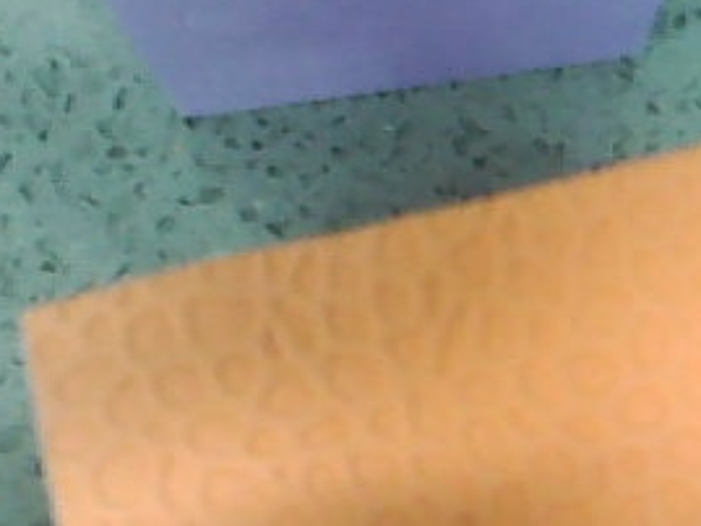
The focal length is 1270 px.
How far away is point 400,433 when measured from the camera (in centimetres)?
8.9

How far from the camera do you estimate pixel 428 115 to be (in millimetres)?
162

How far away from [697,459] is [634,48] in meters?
0.083

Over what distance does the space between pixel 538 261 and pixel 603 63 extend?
77 mm

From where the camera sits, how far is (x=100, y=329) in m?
0.093

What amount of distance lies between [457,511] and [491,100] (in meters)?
0.084

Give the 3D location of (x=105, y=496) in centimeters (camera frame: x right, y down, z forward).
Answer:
(-1.7, 1.6, 9.0)

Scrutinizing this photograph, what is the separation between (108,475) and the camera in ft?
0.298

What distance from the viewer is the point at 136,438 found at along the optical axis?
9.1 centimetres

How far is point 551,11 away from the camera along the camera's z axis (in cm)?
14.3

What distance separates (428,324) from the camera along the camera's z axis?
9.0cm

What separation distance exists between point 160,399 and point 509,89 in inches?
3.30

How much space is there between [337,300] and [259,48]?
2.38 inches

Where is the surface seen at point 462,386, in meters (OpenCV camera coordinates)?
(0.008, 0.009, 0.089)

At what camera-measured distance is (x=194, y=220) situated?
6.35 inches

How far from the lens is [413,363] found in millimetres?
90

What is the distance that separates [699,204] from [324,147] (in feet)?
0.254

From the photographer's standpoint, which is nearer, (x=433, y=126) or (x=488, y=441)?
(x=488, y=441)

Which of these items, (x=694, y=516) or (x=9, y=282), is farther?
(x=9, y=282)

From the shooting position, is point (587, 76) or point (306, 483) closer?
point (306, 483)

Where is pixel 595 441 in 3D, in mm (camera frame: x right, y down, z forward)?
(17, 12, 88)
